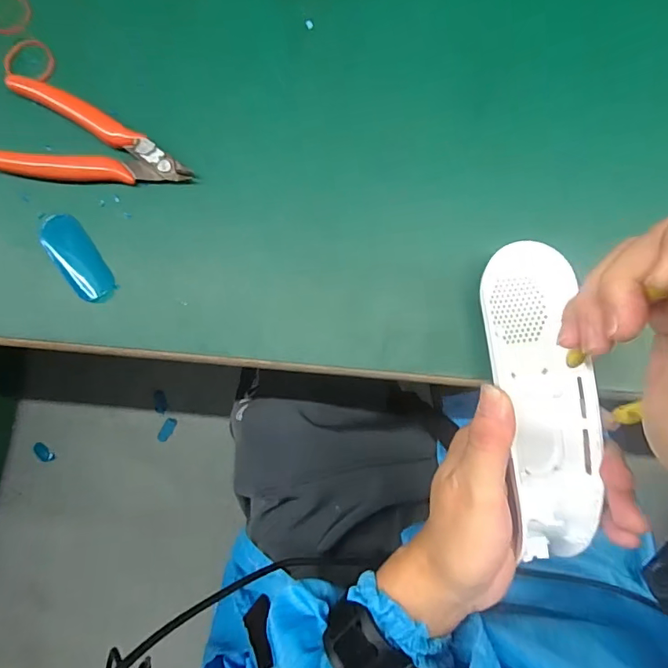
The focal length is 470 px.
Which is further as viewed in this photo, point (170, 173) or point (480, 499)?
point (170, 173)

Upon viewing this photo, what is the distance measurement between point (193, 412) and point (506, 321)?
0.873 m

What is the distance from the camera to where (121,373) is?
3.047 ft

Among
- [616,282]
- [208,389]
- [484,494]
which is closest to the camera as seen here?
[616,282]

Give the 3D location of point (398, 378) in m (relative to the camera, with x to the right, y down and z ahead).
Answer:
(0.037, 0.026, 0.273)

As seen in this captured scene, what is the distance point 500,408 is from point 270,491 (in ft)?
0.869

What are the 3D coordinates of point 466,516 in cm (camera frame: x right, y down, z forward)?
(6.5, 9.1, 24.0)

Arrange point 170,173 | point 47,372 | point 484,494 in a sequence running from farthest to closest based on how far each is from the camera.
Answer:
point 47,372 > point 170,173 > point 484,494

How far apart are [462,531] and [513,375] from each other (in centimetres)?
8.8

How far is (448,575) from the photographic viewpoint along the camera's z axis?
9.53 inches

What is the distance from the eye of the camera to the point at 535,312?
0.879 feet

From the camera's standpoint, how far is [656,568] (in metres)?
0.249

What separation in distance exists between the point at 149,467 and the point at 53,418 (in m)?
0.227

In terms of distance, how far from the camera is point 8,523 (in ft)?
3.295

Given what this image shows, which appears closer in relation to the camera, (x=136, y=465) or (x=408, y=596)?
(x=408, y=596)

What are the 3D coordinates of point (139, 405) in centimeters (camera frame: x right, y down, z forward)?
(-41.1, 15.2, 97.5)

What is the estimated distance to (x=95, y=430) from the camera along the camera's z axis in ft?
3.235

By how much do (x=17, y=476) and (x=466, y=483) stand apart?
1.072 meters

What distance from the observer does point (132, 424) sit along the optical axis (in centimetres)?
99.3

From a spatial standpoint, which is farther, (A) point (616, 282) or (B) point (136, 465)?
(B) point (136, 465)

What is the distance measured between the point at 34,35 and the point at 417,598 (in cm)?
39.8

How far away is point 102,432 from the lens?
99.0cm

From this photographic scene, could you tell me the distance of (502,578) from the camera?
10.48 inches
